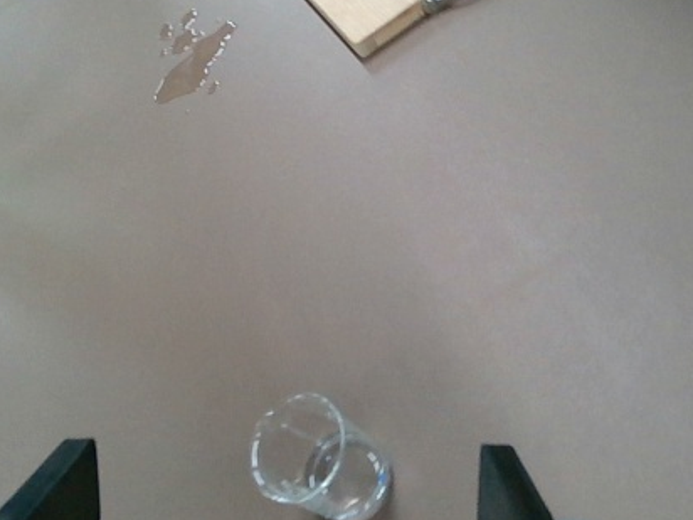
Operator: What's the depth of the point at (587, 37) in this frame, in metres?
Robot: Approx. 0.415 metres
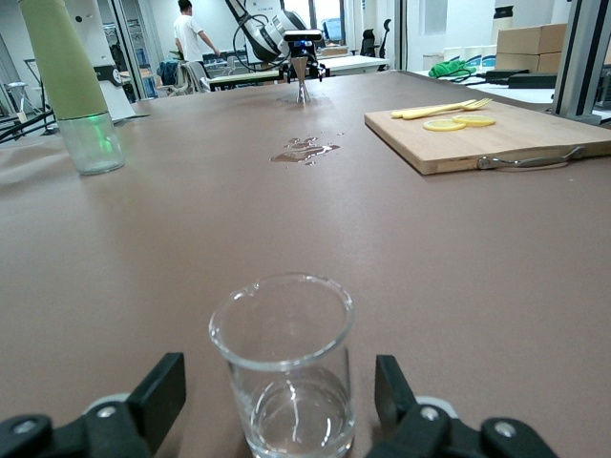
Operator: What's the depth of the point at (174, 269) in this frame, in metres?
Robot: Approx. 0.274 metres
